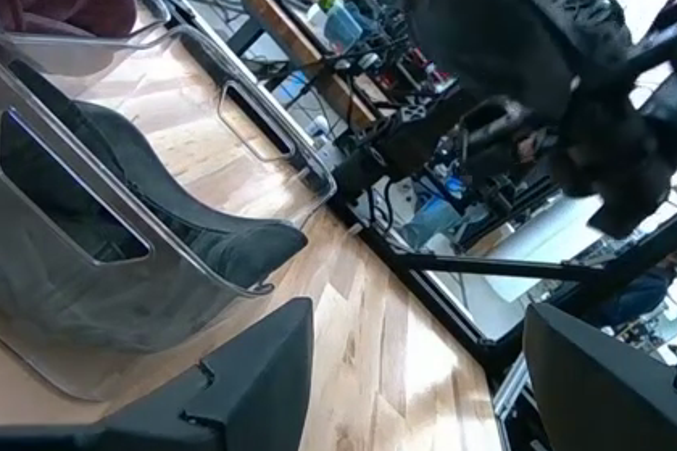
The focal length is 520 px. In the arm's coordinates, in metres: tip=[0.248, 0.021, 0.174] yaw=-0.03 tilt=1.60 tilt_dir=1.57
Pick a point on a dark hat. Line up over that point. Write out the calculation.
Dark hat: at (181, 219)
Going straight down, the gripper lands: below the picture
Gap right in the picture ≈ -0.071 m
Gap up in the picture ≈ 0.270 m
Picture right, in the arm's axes = (cos(yaw), sin(yaw)) = (cos(-0.03), sin(-0.03)) = (1.000, -0.030)
Picture up, in the arm's axes = (-sin(yaw), cos(yaw)) = (0.030, 1.000)
Move = gap right × picture right + gap up × picture up = -0.071 × (1.000, -0.030) + 0.270 × (0.030, 1.000) = (-0.063, 0.272) m
Goal = tip + move = (0.248, 0.021) + (-0.063, 0.272) = (0.185, 0.293) m
Length of the move = √((-0.063)² + 0.272²) = 0.279 m
Lined up before moving (within 0.02 m)? 0.279 ≥ 0.02, so no
